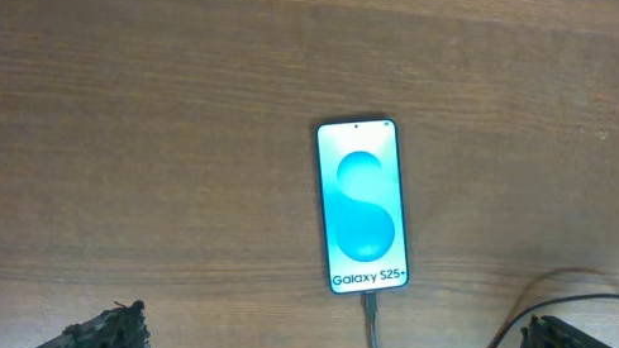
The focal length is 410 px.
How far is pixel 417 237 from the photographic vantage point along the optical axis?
1.275 ft

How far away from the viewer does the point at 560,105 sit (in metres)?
0.398

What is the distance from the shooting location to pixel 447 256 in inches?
15.34

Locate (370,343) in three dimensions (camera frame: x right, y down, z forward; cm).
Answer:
(5.8, 16.3, 38.5)

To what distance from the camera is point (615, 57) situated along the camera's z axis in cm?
40.2

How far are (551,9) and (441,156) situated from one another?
0.189 metres

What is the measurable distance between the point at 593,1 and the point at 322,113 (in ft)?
0.995

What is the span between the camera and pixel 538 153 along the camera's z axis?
396mm

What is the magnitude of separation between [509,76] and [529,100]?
0.105 ft

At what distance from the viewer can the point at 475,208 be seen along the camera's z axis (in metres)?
0.392

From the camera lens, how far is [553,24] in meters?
0.399

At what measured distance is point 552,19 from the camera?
39.9cm

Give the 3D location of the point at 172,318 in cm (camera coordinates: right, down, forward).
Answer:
(-12.3, 13.1, 37.7)

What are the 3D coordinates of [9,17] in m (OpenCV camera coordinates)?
(-0.256, -0.134, 0.377)

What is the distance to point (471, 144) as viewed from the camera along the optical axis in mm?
393

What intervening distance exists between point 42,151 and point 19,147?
19mm

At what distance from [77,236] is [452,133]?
14.00 inches

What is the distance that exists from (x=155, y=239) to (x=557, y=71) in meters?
0.422
